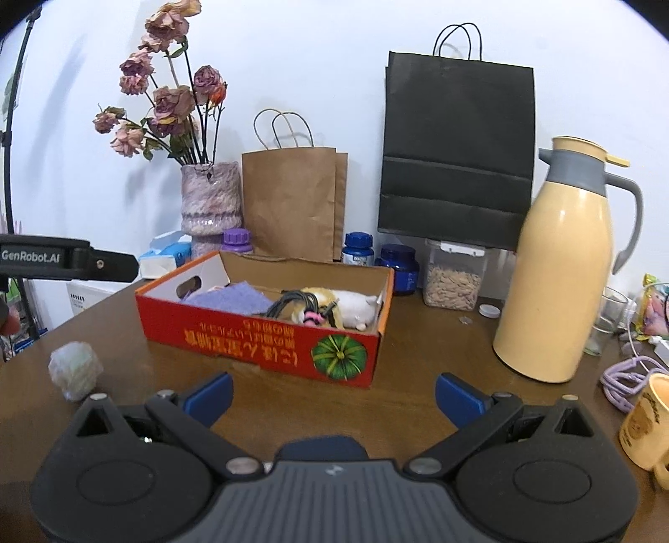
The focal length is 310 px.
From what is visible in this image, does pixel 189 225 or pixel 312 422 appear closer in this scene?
pixel 312 422

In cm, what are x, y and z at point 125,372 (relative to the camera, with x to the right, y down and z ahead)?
(-25.9, 8.8, 31.3)

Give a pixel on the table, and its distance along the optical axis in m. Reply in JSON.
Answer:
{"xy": [418, 401], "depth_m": 0.313}

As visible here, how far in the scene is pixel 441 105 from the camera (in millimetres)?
405

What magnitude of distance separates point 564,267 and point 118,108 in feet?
2.867

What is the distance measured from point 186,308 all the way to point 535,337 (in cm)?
42.7

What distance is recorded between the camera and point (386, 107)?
0.428 m

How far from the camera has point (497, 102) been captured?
14.50 inches

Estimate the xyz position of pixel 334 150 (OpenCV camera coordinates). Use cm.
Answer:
(-0.1, -27.4, 51.9)

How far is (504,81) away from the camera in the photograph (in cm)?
34.8

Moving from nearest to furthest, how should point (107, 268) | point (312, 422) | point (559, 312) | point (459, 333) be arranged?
point (107, 268) → point (312, 422) → point (559, 312) → point (459, 333)

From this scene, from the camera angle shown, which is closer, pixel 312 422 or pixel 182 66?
pixel 312 422

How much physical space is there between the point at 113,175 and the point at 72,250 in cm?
89.3

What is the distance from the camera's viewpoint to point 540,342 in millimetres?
324

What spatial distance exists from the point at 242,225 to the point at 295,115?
10.37 inches

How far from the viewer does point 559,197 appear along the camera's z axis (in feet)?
0.927

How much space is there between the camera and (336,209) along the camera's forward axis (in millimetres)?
577

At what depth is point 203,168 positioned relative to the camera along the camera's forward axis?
51.4 cm
